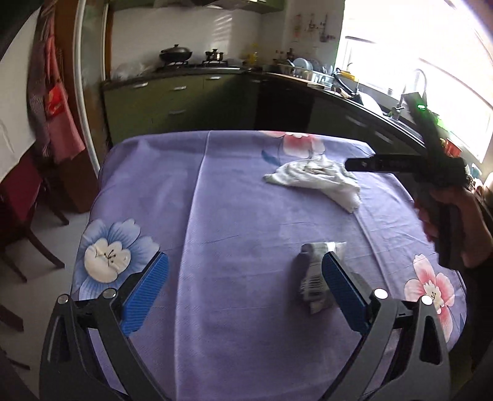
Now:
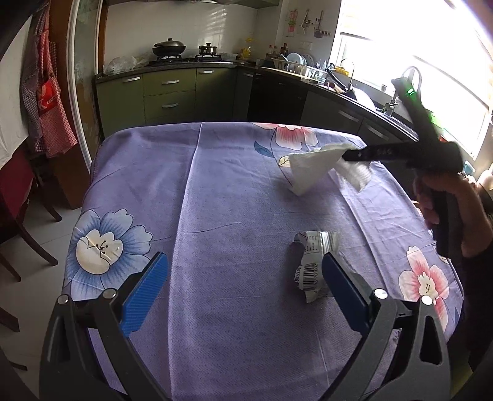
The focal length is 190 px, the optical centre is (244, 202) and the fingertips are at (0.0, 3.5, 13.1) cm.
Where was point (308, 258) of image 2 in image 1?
[314, 270]
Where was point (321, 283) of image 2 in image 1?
[327, 293]
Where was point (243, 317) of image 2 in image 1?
[248, 327]
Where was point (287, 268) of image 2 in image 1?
[293, 279]
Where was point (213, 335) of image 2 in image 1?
[218, 344]
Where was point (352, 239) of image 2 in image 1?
[358, 249]
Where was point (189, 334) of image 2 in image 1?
[195, 343]
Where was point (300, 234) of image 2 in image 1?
[306, 245]
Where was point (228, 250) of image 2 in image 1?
[235, 260]
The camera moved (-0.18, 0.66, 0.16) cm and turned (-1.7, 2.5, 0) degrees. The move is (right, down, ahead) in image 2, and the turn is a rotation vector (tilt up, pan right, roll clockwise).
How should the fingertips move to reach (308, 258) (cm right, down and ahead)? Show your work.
Same point in image 1: (314, 270)
Lens distortion: small
Corrected for the turn = (314, 270) rotated by (1.7, -2.5, 0) degrees = (304, 263)
Parallax in y = 263 - 258 = 5 px, too small to triangulate
Depth ≈ 16.8 cm
Right of the camera ≈ 6.1 cm
Down from the camera ≈ 5.4 cm
From the fingertips = (right, down, depth) - fingertips = (6.1, 5.4, 16.8) - (0.0, 3.5, 13.1) = (6.1, 1.9, 3.7) cm
Would closing now pinch that exact spot? no
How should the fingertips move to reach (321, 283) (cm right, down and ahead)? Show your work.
Same point in image 1: (327, 293)
Lens distortion: too large to triangulate
Depth ≈ 15.4 cm
Right of the camera ≈ 7.1 cm
Down from the camera ≈ 7.5 cm
From the fingertips = (right, down, depth) - fingertips = (7.1, 7.5, 15.4) - (0.0, 3.5, 13.1) = (7.1, 4.0, 2.3) cm
Would closing now pinch that exact spot? no
